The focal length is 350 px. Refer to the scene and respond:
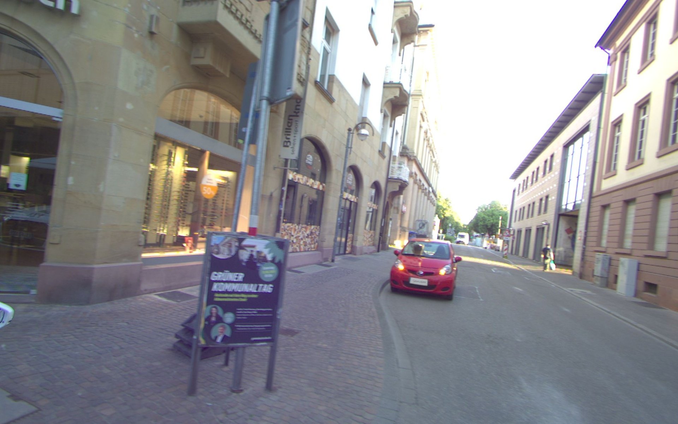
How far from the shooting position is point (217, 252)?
713 cm

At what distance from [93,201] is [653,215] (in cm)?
1798

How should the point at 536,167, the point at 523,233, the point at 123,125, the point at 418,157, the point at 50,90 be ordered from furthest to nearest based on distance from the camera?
the point at 523,233, the point at 536,167, the point at 418,157, the point at 50,90, the point at 123,125

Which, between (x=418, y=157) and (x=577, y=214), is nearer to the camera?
(x=577, y=214)

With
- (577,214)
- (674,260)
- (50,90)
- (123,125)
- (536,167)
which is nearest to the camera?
(123,125)

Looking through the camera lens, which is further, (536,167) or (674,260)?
(536,167)

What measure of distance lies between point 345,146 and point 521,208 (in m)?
39.7

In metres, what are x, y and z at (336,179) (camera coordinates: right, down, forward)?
(-0.15, -1.42, 12.32)

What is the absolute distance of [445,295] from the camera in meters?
8.56

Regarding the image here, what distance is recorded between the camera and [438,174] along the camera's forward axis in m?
55.5

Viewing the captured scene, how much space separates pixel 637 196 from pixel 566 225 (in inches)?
547

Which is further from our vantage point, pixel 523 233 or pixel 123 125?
pixel 523 233

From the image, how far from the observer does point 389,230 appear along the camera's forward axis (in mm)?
22490

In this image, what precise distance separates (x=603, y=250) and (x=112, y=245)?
21015mm

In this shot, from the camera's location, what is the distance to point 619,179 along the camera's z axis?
17104mm

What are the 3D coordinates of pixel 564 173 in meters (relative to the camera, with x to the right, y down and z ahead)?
(17.92, -3.73, 27.92)

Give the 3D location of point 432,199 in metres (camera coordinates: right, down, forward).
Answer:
(13.66, -3.12, 51.55)

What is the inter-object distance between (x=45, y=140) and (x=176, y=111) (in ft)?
39.9

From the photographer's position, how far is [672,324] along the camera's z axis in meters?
9.13

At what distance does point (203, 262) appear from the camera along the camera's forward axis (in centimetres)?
655

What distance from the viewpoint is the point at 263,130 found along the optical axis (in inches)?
117

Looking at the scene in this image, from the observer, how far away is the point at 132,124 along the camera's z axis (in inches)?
185

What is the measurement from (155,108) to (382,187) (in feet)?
49.7
